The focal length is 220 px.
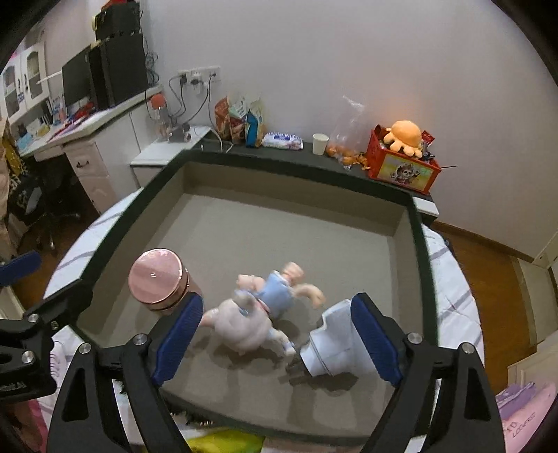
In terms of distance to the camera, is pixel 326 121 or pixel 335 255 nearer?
pixel 335 255

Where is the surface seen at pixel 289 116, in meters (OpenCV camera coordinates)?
(0.073, -0.600, 0.934)

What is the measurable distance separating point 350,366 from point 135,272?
163mm

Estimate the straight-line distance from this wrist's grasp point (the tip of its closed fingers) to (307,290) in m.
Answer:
0.031

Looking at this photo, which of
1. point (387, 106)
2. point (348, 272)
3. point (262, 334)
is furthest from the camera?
point (387, 106)

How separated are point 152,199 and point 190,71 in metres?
1.044

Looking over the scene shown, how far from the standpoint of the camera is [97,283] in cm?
14.1

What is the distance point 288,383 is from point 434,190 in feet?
4.555

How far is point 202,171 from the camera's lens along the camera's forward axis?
0.249 m

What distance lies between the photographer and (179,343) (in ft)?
0.258

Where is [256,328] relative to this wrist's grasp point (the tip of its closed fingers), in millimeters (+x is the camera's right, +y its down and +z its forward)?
(-13, 22, 2)

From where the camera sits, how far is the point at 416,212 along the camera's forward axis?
0.186 metres

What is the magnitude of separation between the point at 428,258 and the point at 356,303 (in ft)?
0.334

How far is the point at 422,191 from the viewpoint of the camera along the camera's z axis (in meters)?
0.828

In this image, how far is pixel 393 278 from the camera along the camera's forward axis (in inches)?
7.80

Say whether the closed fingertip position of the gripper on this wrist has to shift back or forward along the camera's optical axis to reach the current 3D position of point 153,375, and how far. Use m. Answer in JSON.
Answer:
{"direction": "back", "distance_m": 0.075}

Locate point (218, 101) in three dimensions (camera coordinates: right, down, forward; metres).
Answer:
(-0.290, -0.709, 0.919)

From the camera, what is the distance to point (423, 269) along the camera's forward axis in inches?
6.06

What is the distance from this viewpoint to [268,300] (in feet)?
0.469

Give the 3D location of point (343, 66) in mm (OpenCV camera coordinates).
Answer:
(300, -759, 680)

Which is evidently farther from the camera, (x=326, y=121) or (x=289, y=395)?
(x=326, y=121)

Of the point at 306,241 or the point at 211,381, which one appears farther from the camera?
the point at 306,241

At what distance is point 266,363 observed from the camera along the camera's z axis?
0.149 meters

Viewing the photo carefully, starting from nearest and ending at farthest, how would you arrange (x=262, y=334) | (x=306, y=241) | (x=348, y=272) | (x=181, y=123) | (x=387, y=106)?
(x=262, y=334), (x=348, y=272), (x=306, y=241), (x=387, y=106), (x=181, y=123)

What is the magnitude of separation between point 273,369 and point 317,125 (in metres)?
1.050

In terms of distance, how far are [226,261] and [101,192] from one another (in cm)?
105.4

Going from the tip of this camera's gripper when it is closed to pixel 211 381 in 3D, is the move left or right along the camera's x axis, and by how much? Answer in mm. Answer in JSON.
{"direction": "left", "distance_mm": 50}
